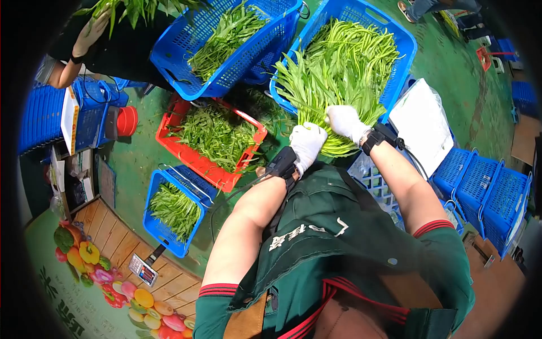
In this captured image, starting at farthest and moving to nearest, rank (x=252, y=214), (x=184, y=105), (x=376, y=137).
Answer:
(x=184, y=105) > (x=376, y=137) > (x=252, y=214)

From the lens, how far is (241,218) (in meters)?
0.27

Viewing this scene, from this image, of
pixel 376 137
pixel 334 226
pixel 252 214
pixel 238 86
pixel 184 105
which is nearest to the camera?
pixel 334 226

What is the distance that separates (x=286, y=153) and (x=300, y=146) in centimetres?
8.3

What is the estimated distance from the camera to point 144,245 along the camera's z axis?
169.5 cm

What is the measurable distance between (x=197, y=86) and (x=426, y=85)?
4.290 ft

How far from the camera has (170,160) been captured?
1292 mm

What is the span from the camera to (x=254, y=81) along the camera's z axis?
786 millimetres

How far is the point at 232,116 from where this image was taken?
0.96 meters

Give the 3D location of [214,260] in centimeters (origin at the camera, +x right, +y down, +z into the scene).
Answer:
(-9.5, 12.0, 21.0)

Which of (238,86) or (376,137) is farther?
(238,86)

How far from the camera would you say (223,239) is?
0.23 m

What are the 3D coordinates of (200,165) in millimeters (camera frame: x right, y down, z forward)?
(-498, -57, 975)

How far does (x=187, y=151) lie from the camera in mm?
997

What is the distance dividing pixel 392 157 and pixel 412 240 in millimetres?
201

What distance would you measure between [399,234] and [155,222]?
1.59 meters

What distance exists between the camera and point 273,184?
0.34 m

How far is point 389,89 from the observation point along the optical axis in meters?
0.55

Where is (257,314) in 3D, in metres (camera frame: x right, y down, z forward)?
(-0.025, 0.139, 0.131)

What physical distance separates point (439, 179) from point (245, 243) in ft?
4.50

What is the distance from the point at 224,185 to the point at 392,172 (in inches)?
33.66

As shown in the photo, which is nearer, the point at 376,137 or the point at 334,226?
the point at 334,226

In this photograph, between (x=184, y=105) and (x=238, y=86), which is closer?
(x=184, y=105)
